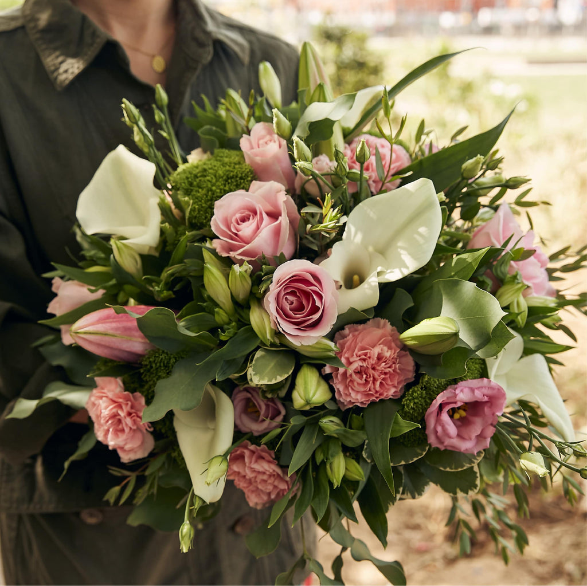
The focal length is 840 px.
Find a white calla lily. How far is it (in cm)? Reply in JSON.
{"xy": [384, 242], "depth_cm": 60.3}
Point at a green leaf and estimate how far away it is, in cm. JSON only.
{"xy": [453, 158], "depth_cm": 63.5}
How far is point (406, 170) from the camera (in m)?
0.65
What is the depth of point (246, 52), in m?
0.90
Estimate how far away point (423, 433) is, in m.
0.60
